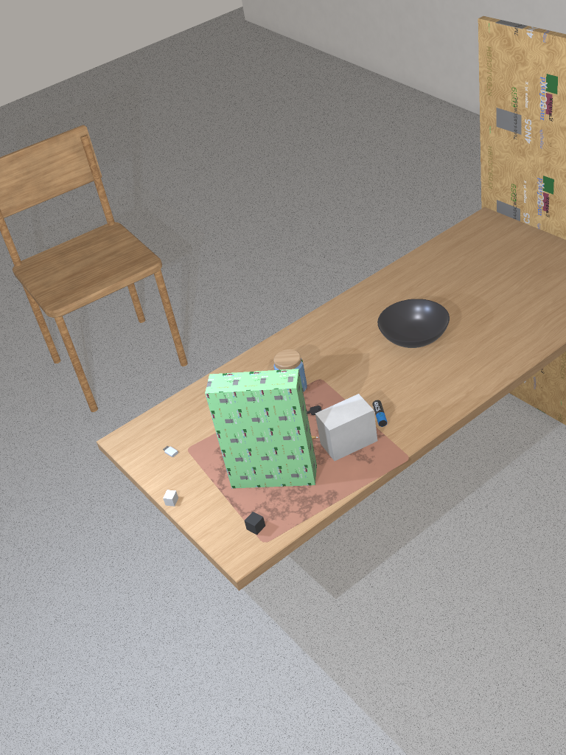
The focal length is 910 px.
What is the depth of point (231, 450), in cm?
190.3
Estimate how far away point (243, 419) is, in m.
1.840
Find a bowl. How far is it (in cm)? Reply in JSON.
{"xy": [413, 322], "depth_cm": 231.7}
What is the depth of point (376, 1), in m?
4.995
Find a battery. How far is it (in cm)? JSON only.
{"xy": [379, 413], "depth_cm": 205.8}
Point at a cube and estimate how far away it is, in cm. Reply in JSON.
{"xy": [254, 523], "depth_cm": 185.6}
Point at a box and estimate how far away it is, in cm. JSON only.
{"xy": [346, 427], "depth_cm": 195.2}
